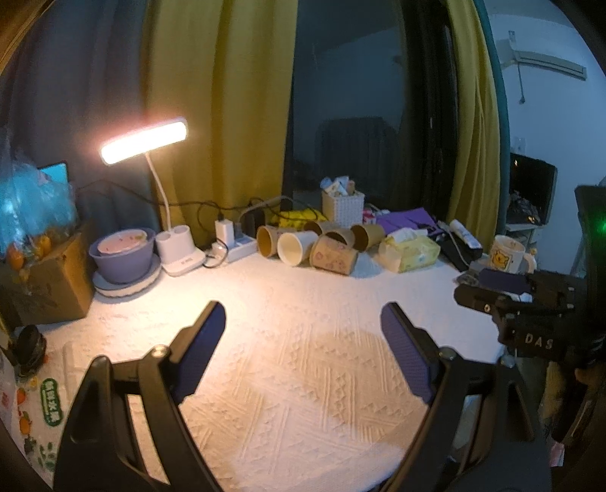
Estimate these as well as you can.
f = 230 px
### what is distance of pixel 400,134 to the camera
Report lengths in centimeters.
~107.4 cm.

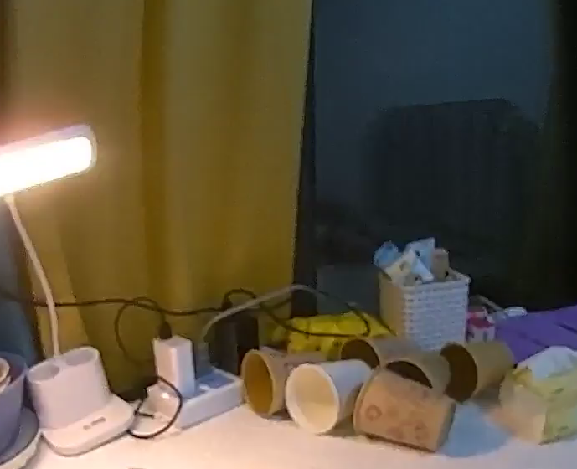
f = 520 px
### what is distance of pixel 494,144 to the camera
Report lengths in centimeters.
~107.1 cm.

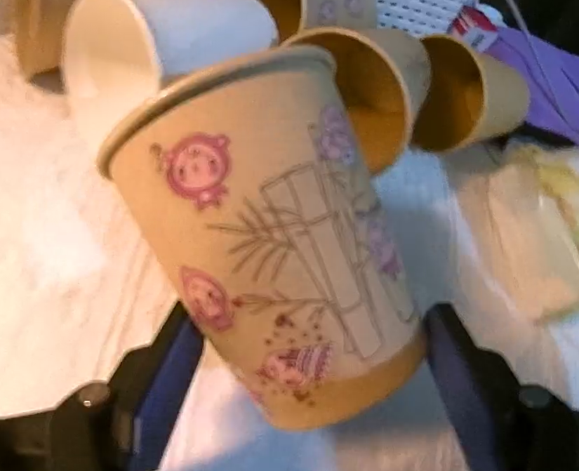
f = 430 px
### what is distance of pixel 577,23 to the camera
Report lengths in centimeters.
~68.3 cm.

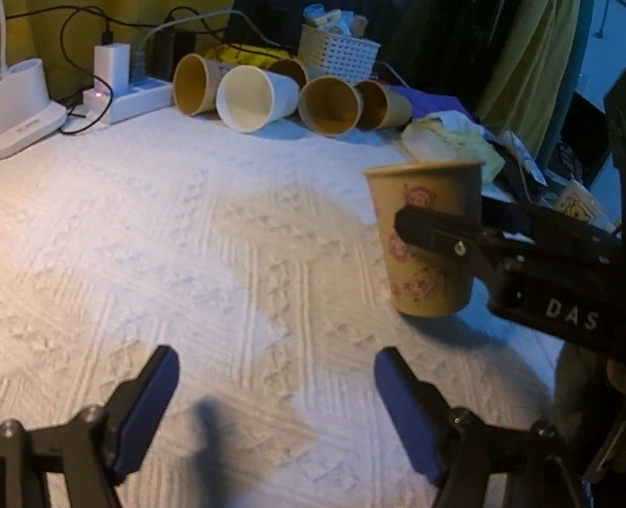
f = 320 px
### what is distance of pixel 532,383 to the camera
Report lengths in centimeters.
~18.3 cm.

